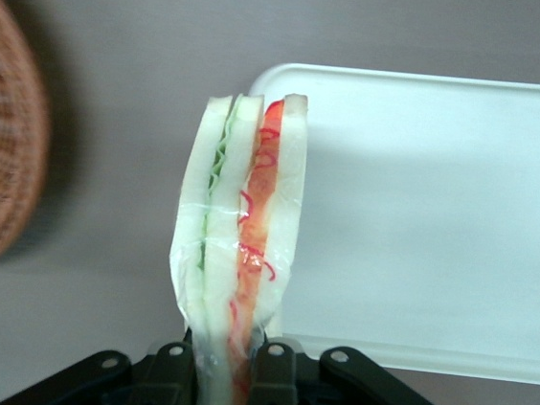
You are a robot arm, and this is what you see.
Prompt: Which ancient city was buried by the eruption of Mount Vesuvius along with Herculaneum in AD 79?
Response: Pompeii was buried along with Herculaneum when Vesuvius erupted in AD 79.

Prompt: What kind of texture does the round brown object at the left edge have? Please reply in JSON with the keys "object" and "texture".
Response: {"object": "round brown object", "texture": "woven"}

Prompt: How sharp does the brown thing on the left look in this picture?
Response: Slightly blurry

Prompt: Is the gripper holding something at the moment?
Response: Yes, the gripper has a wrapped sandwich between its jaws.

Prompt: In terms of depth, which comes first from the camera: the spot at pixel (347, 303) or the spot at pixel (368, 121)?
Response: It's the spot at pixel (368, 121).

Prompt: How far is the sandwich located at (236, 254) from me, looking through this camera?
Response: Approximately 13.6 centimeters.

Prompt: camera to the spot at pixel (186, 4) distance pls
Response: I'd say 27.8 centimeters.

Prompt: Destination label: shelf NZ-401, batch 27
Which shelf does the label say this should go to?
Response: Shelf NZ-401

